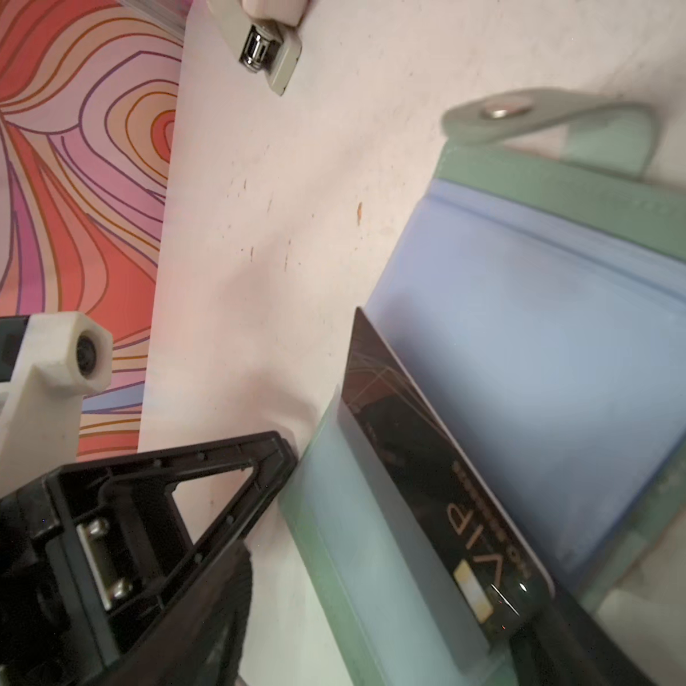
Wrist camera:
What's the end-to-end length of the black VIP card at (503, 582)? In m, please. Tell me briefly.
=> The estimate for the length of the black VIP card at (503, 582) is 0.092 m.
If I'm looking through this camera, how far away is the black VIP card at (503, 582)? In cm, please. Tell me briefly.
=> The z-distance from the camera to the black VIP card at (503, 582) is 8.2 cm.
